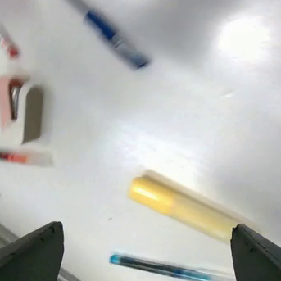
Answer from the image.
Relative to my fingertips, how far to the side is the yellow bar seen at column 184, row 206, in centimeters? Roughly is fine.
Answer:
3 centimeters to the right
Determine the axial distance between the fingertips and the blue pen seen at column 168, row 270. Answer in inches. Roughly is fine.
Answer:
3 inches
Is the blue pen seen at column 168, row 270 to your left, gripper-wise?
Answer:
No
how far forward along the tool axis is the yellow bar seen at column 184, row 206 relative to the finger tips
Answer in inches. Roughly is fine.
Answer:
4 inches
